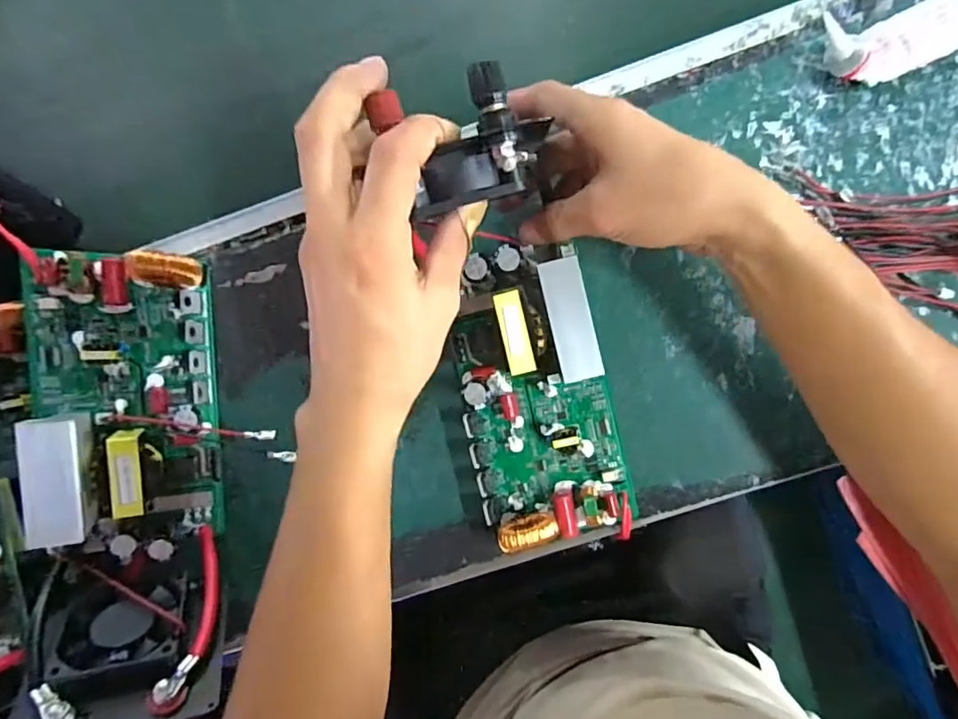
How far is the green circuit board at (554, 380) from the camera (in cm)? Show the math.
Endpoints: (499, 242), (567, 540)
Actual size ~ 19.0 cm
Size in the image = sqrt((567 - 499)**2 + (540 - 242)**2) = 306 px
Focal length ~ 540 px
Depth = focal length * actual size / size in the image = 540 * 19.0 / 306 = 33.5 cm
